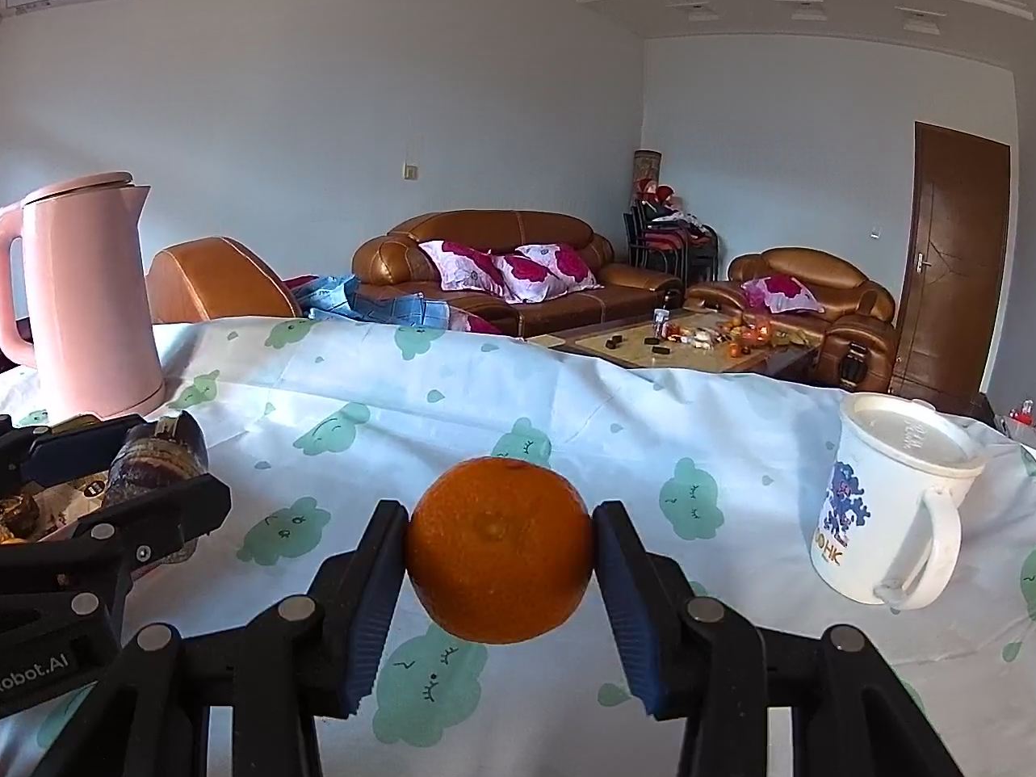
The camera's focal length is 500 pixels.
Operator: Tell me if the orange at pixel column 500, row 548 is wider than 0.02 m. Yes or no?
Robot: Yes.
Operator: Which is the more faraway one, the orange at pixel column 500, row 548 or the gold tin at pixel column 80, row 491?
Robot: The gold tin is further.
Operator: please estimate depth for the white lidded mug at pixel column 887, row 515
A rough figure will do.
Robot: Roughly 0.18 m.
